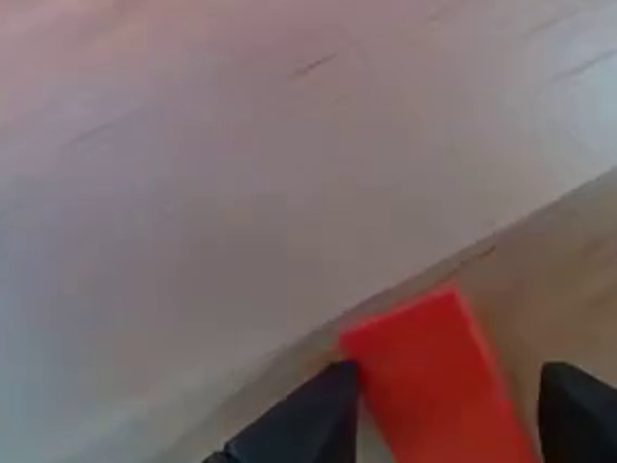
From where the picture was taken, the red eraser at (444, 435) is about 109 millimetres away.
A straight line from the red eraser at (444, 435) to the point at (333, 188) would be 43 millimetres long.
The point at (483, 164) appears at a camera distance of 106 millimetres.
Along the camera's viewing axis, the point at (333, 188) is 108 millimetres out.
